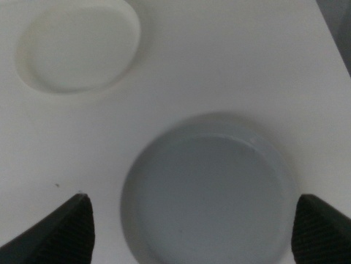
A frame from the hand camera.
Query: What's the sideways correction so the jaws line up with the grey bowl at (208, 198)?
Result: 2.8 centimetres to the right
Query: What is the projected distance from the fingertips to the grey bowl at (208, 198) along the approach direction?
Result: 21.2 centimetres
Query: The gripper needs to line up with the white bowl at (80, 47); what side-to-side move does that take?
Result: 14.5 centimetres to the left
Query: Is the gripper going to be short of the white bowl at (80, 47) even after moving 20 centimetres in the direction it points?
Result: Yes
